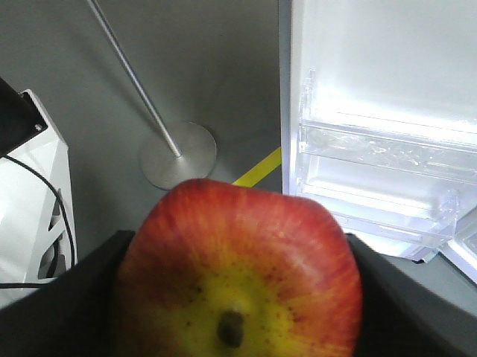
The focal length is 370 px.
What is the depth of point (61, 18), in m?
1.792
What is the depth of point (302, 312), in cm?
8.5
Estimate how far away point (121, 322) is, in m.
0.090
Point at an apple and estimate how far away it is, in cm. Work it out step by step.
Pixel: (232, 271)
Endpoints: (119, 268), (356, 268)
Size in the image = 356 - 119 = 237 px
Actual size ≈ 6.0 cm
Depth = focal length · actual size / size in the image = 370 · 6.0 / 237 = 9.4 cm
